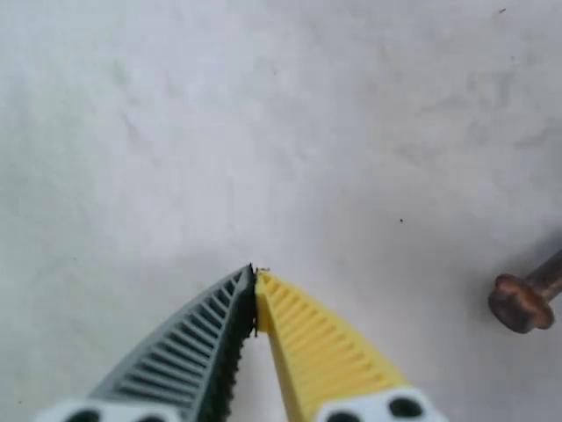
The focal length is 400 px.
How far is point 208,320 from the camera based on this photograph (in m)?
0.106

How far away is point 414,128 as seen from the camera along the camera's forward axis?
154 mm

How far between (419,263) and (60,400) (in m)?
0.138

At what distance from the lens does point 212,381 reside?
0.286ft

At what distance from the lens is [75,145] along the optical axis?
0.164 meters

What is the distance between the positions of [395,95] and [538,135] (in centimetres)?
5.5

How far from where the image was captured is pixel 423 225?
0.146 metres

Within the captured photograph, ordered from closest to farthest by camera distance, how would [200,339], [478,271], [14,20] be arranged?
1. [200,339]
2. [478,271]
3. [14,20]

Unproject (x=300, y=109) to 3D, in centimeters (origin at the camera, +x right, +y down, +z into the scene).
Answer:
(0.7, -4.2, 16.0)

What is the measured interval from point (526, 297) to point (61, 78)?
198 mm

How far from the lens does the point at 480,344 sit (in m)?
0.136

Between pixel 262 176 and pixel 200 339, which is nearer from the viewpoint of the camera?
pixel 200 339

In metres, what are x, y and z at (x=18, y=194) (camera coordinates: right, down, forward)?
(-0.107, -0.008, 0.161)

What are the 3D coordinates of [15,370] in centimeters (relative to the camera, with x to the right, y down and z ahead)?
(-9.8, 5.8, 14.6)

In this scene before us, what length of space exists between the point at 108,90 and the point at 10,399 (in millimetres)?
125

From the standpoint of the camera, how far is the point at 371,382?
8.5 cm

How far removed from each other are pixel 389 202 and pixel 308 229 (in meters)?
0.032

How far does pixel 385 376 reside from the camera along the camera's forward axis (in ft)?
0.283

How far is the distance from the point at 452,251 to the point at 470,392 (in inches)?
1.86

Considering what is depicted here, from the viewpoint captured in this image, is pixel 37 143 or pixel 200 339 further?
pixel 37 143

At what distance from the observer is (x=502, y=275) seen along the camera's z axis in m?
0.135

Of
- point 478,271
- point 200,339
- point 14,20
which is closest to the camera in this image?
point 200,339

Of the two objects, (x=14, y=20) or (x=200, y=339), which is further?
(x=14, y=20)
